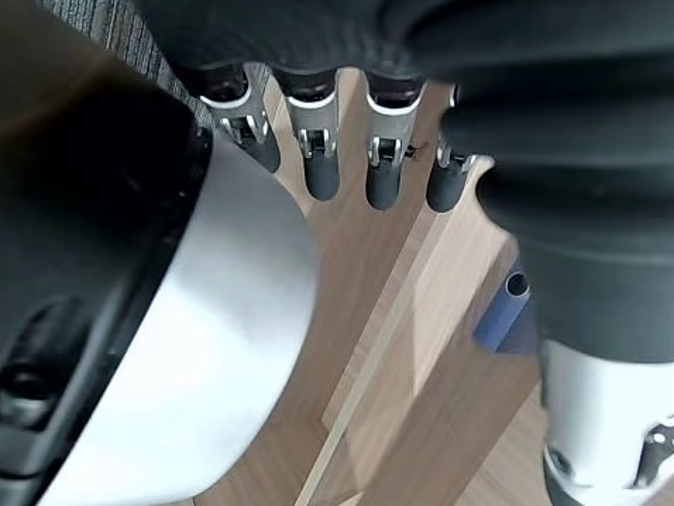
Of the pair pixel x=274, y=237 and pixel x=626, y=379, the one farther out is pixel x=274, y=237.
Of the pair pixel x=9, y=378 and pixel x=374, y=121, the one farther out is pixel x=374, y=121.
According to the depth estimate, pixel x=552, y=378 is 6.8 cm from the camera.
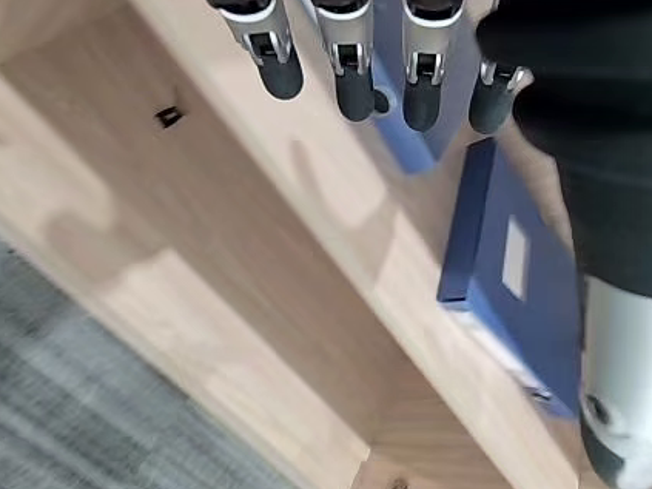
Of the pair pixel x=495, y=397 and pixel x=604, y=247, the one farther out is pixel x=495, y=397.
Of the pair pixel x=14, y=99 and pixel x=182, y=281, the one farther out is pixel x=182, y=281.
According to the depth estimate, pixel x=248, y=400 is 71.6 cm from the camera.
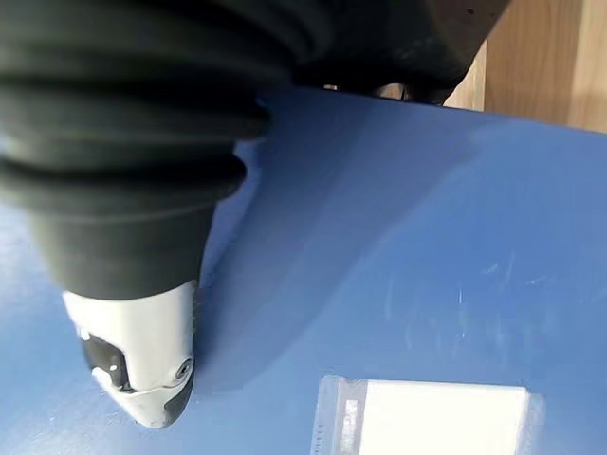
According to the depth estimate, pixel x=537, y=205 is 7.8 cm from the camera.
